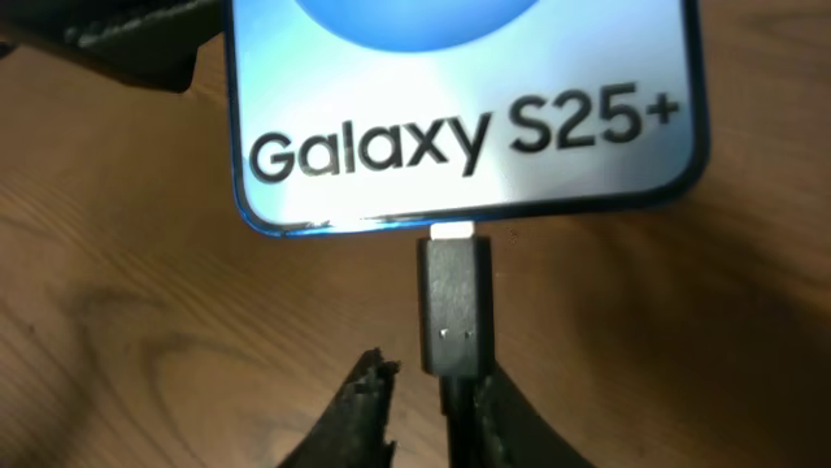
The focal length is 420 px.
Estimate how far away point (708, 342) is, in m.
0.26
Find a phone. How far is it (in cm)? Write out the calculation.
Position in the image: (431, 111)
Edge pixels: (231, 117), (706, 117)
Apparent span = 706 - 231 = 475 px
Physical span ≈ 7.6 cm
Distance = focal length · physical span / apparent span = 420 · 7.6 / 475 = 6.7 cm
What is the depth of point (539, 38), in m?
0.07
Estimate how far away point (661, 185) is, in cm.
6.4
